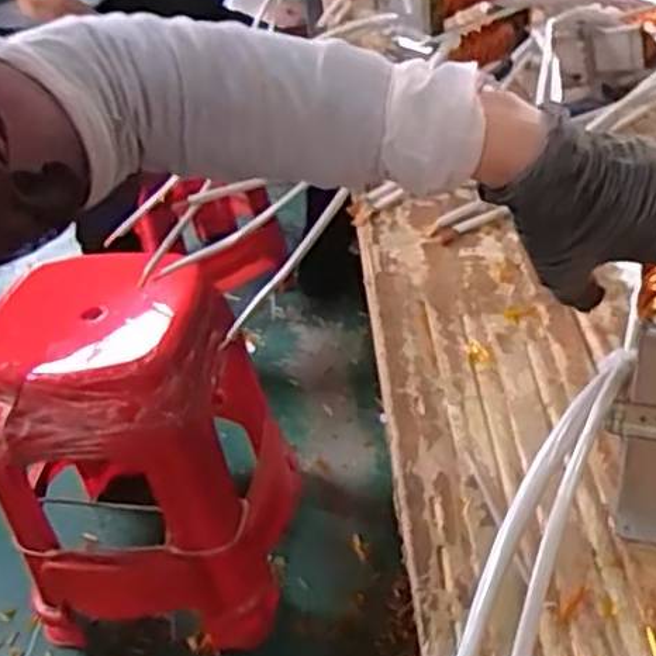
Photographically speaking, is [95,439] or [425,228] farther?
[95,439]

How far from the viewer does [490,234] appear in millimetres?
802

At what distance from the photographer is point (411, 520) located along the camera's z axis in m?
0.551

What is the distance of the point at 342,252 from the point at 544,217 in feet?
4.921

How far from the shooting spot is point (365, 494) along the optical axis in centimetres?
151.5

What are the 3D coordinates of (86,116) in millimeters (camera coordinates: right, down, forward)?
(-108, -95, 400)

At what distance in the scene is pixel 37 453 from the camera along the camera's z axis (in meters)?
1.074

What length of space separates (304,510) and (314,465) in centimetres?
9.9

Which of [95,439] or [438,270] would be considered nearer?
[438,270]

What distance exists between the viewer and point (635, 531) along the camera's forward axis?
514 millimetres

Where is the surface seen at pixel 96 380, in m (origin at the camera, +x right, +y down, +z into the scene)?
(-0.278, 0.065, 1.045)

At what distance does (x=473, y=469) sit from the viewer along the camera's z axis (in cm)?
57.5

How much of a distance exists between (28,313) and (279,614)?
593 mm

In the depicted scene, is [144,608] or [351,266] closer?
[144,608]

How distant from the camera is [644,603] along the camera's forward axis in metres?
0.478

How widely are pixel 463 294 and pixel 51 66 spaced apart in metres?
0.424

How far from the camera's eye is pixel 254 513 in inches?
49.95

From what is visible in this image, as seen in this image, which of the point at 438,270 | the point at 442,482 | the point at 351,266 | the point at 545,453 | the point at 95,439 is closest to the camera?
the point at 545,453

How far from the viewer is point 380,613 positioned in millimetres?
1294

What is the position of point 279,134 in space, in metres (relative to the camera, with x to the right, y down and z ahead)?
(-0.024, -0.097, 0.433)

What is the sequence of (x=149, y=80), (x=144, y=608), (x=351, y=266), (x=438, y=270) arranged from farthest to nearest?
(x=351, y=266) > (x=144, y=608) > (x=438, y=270) > (x=149, y=80)

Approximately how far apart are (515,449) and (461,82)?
0.900 feet

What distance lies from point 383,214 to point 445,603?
17.91 inches
